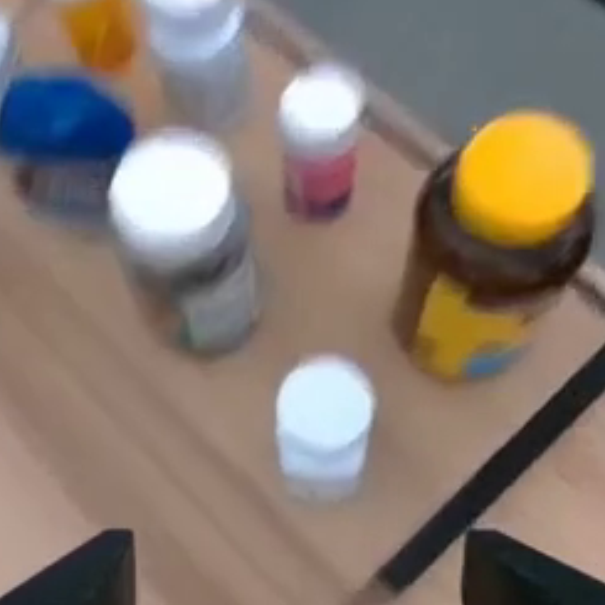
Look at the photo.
> What width must the gripper clear to close on the small white bottle at [327, 428]?
(A) 7.2 cm (B) 3.9 cm
B
> Find the distance between the amber bottle at [497, 253] and the small white bottle at [327, 428].
(A) 9.5 cm (B) 18.1 cm
A
> The amber bottle at [497, 253] — depth?
(A) 68.1 cm (B) 329.1 cm (C) 149.8 cm (D) 31.0 cm
D
